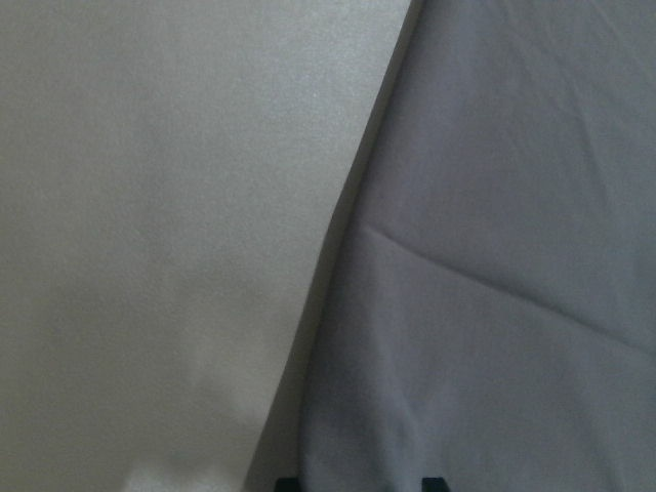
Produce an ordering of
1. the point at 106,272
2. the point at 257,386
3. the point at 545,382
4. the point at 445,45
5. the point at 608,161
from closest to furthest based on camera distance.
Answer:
the point at 106,272 < the point at 257,386 < the point at 445,45 < the point at 545,382 < the point at 608,161

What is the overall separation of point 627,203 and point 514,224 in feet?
0.34

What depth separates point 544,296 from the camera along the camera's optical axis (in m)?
0.23

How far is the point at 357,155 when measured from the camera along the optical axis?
0.17 meters

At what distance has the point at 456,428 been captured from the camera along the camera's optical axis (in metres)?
0.20

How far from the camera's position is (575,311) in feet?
0.81

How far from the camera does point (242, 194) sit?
5.83 inches

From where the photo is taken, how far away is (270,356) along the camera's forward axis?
0.504 ft

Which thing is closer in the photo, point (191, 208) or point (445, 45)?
point (191, 208)

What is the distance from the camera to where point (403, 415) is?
18.0 cm

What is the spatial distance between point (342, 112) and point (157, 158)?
0.07 meters

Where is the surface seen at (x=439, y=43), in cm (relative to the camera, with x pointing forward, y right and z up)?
(19.2, 4.5, 8.3)

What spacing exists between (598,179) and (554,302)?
7.5 centimetres

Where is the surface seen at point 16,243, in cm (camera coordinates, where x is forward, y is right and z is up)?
(11.7, -7.7, 0.1)

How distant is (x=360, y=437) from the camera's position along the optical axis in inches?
6.61

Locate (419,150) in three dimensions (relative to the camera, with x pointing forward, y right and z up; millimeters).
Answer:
(186, 36, 39)

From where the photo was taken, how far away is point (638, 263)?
0.28 m

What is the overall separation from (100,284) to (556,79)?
0.22m

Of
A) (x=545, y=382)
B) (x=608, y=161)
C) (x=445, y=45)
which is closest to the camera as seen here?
(x=445, y=45)

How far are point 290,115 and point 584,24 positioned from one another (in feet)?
0.62

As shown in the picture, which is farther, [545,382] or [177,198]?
[545,382]

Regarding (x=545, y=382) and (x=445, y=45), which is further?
(x=545, y=382)

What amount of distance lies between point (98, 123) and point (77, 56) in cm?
1.7
